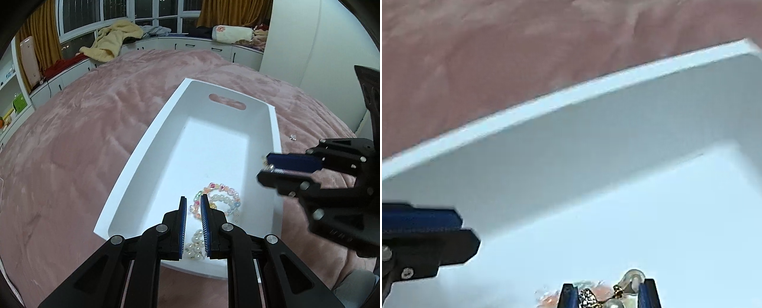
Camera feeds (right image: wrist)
- Find the depth of the surface at x=451, y=165. Report lengths in inches. Return JSON.
- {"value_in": 8.6}
- Of the two, the surface at x=642, y=86 and the surface at x=459, y=246, which one is farther back? Return JSON.
- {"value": "surface at x=642, y=86"}
- Which sits in front relative to the camera, the surface at x=631, y=24 or the surface at x=526, y=151? Return JSON.
- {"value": "surface at x=526, y=151"}
- The surface at x=474, y=202 and the surface at x=459, y=246: distance, in inches? Return JSON.
- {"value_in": 4.3}
- Tell me the distance from the viewpoint to the surface at x=614, y=66. Report lengths in inches. Return JSON.
- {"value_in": 15.2}
- I'd like the distance from the camera to the surface at x=474, y=202. Report lengths in inches. Return JSON.
- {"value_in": 9.8}
- For the log: distance between the surface at x=642, y=86 and the surface at x=614, y=66, in inches? Return JSON.
- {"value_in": 6.6}
- Tell me the distance between the surface at x=451, y=165 and the surface at x=631, y=24. Report lengths in inches. Return JSON.
- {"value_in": 12.1}
